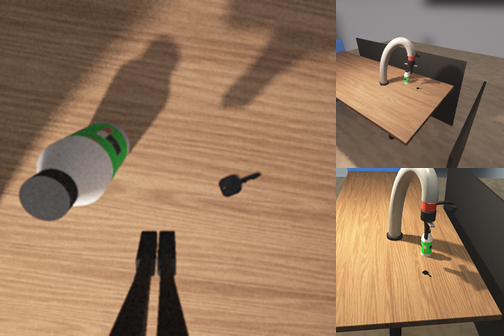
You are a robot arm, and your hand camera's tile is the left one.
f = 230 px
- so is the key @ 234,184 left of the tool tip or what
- no
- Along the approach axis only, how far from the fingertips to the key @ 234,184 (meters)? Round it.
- ~0.13 m
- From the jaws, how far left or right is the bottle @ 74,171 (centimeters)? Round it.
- left: 5 cm
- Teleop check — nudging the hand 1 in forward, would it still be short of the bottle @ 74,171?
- no
